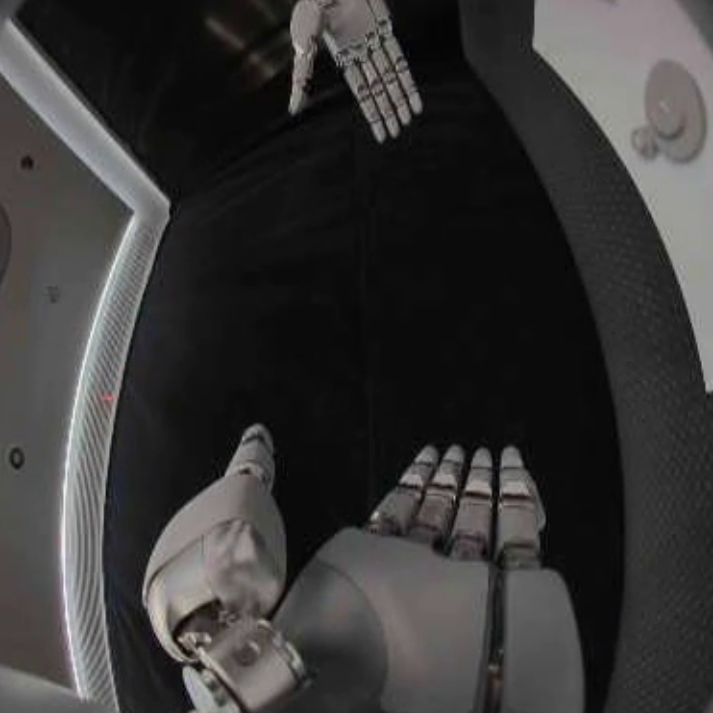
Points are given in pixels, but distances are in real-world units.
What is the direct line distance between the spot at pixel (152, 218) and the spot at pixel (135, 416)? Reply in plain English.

Measured in 3D, the distance from the spot at pixel (152, 218) to the spot at pixel (135, 416) is 42.4 in.

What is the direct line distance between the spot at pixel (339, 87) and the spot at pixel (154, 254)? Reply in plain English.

Measured in 3D, the distance from the spot at pixel (339, 87) to the spot at pixel (154, 254) is 53.3 in.

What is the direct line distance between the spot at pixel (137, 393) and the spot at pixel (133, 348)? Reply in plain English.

Measured in 3D, the distance from the spot at pixel (137, 393) to the spot at pixel (133, 348) is 10.9 in.

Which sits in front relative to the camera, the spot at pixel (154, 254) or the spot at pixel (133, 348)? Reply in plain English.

When the spot at pixel (154, 254) and the spot at pixel (133, 348) are compared by distance to the camera, the closer is the spot at pixel (133, 348).

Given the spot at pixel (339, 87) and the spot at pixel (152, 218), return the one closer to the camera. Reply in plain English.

From the camera's viewpoint, the closer of the spot at pixel (339, 87) and the spot at pixel (152, 218) is the spot at pixel (339, 87).

